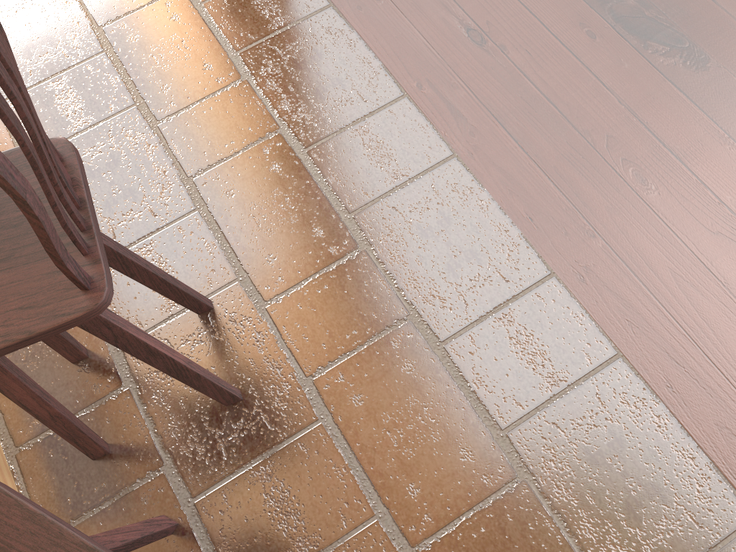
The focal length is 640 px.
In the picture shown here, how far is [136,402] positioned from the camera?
1861 mm

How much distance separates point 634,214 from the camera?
200 centimetres

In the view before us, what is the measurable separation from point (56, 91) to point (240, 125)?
0.72 metres

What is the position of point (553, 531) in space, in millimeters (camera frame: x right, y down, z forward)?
(480, 663, 1654)

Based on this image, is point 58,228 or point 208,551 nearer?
point 58,228

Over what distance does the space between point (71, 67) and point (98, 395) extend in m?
1.28

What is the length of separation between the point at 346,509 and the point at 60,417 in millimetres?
757

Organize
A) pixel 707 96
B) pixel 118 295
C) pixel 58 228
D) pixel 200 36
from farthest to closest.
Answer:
pixel 200 36 → pixel 707 96 → pixel 118 295 → pixel 58 228

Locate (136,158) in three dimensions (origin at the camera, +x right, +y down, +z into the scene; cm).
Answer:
(-80, -41, 220)

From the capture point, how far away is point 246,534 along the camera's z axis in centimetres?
170

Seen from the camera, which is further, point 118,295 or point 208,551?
point 118,295

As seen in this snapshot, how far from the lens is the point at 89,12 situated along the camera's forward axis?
2492 mm

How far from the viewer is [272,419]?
1816 millimetres

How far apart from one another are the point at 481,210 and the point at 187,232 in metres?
0.96

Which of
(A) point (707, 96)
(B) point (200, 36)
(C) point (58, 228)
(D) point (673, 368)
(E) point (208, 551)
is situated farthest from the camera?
(B) point (200, 36)

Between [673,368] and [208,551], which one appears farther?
[673,368]

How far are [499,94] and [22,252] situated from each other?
1.64 metres

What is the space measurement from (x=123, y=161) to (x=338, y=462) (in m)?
1.27

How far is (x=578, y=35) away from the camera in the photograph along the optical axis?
2290mm

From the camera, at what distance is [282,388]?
1.85 meters

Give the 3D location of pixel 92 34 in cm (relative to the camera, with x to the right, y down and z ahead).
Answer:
(-106, -93, 245)

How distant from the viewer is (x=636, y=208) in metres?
2.00

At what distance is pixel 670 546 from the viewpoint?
1.62 meters
